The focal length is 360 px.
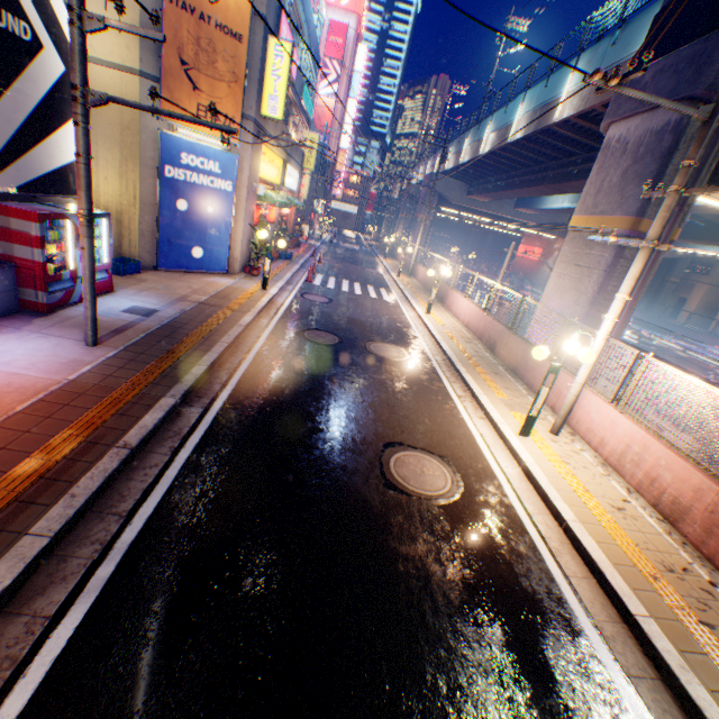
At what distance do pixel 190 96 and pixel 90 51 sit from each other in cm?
262

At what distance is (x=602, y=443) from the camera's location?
7.41 meters

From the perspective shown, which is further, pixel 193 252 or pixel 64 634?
pixel 193 252

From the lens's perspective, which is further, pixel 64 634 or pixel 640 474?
pixel 640 474

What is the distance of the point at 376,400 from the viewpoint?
316 inches

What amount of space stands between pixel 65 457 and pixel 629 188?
46.0 ft

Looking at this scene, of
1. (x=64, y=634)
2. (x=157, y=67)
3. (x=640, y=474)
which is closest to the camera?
(x=64, y=634)

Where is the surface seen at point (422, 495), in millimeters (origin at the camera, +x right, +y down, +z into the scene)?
(965, 2075, 5465)

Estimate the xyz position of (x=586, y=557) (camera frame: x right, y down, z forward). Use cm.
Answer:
(309, 269, 488)

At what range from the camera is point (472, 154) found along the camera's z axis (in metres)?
27.6

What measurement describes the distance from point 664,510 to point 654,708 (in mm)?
3438

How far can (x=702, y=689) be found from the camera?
11.5 ft

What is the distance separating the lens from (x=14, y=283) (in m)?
7.24

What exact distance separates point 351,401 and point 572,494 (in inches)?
170

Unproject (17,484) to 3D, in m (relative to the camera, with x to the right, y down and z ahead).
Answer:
(-3.64, 1.33, 3.83)

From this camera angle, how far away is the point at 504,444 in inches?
291

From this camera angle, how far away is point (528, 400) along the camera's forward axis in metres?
9.55

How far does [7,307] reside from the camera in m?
7.19

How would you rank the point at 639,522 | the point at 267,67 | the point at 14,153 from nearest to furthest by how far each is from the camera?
the point at 639,522 < the point at 14,153 < the point at 267,67

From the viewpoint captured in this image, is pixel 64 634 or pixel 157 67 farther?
pixel 157 67

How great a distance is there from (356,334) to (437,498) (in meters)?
7.42

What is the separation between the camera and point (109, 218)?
902cm

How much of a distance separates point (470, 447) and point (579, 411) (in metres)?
3.12
